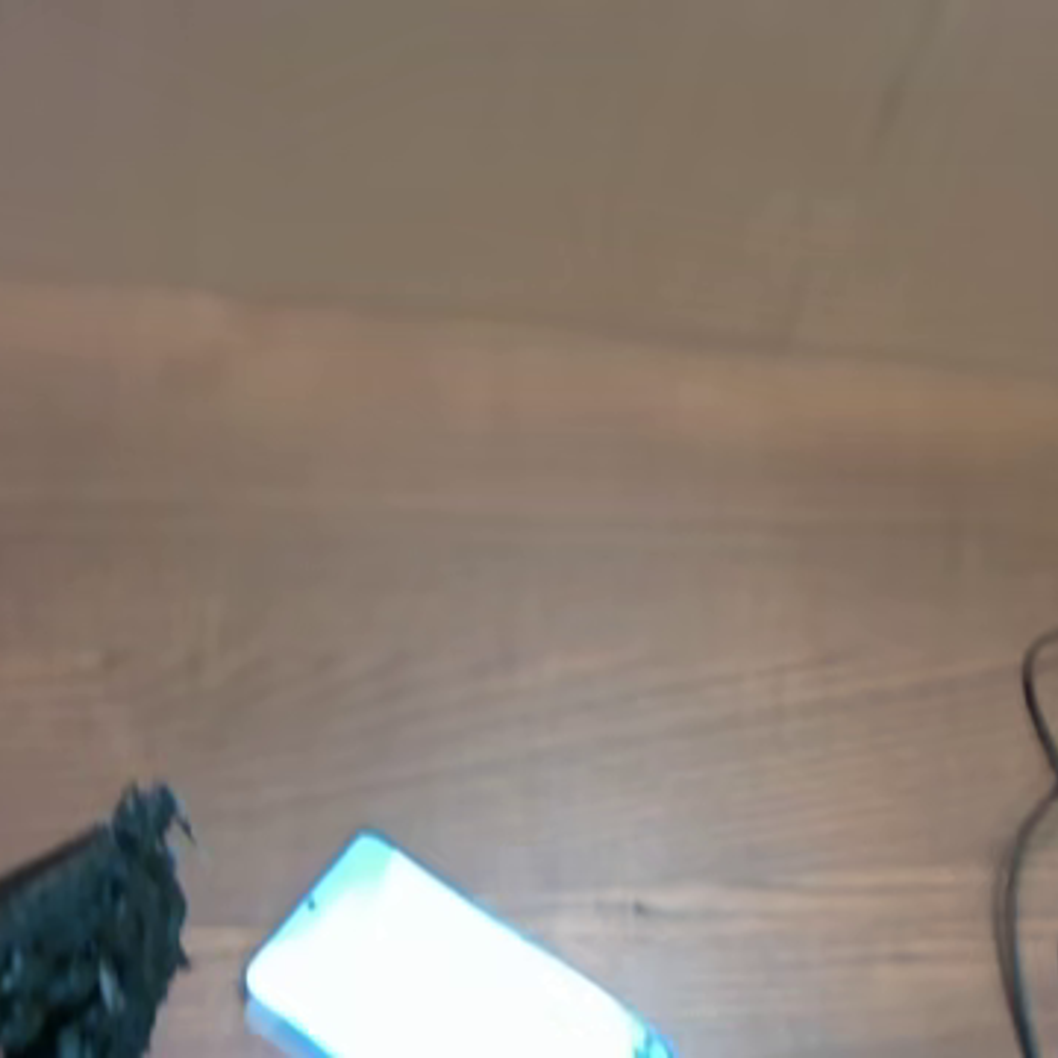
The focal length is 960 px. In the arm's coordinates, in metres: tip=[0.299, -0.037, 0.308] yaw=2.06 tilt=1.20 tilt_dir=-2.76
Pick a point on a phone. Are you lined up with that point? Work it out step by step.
Phone: pixel (392, 974)
Spot straight below the gripper: below the image
Gap right in the image ≈ -0.012 m
Gap up in the image ≈ 0.080 m
Image right, in the arm's axes = (cos(yaw), sin(yaw)) = (cos(2.06), sin(2.06)) = (-0.470, 0.883)
Image up, in the arm's axes = (-sin(yaw), cos(yaw)) = (-0.883, -0.470)
Move = gap right * image right + gap up * image up = -0.012 * (-0.470, 0.883) + 0.080 * (-0.883, -0.470) = (-0.065, -0.048) m
Goal = tip + move = (0.299, -0.037) + (-0.065, -0.048) = (0.234, -0.085) m
Distance to move = sqrt((-0.065)^2 + (-0.048)^2) = 0.081 m
Lined up (within 0.02 m)? 0.081 >= 0.02, so no
